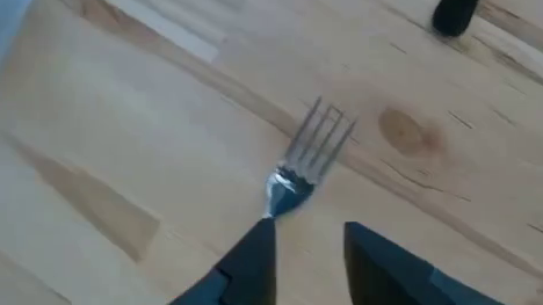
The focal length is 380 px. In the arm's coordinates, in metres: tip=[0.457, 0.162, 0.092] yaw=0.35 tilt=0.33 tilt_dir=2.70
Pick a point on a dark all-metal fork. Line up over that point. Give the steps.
Dark all-metal fork: pixel (297, 175)
Where the gripper would land: (345, 184)
Error right in the picture ≈ -0.025 m
Error up in the picture ≈ 0.004 m
Picture right, in the arm's axes = (cos(yaw), sin(yaw)) = (cos(0.35), sin(0.35)) = (0.939, 0.343)
Picture up, in the arm's axes = (-sin(yaw), cos(yaw)) = (-0.343, 0.939)
Move = error right × picture right + error up × picture up = -0.025 × (0.939, 0.343) + 0.004 × (-0.343, 0.939) = (-0.025, -0.005) m
Target = tip + move = (0.457, 0.162) + (-0.025, -0.005) = (0.432, 0.157) m
Length of the move = √((-0.025)² + (-0.005)²) = 0.025 m
Lined up before the move (within 0.02 m)? 0.025 ≥ 0.02, so no
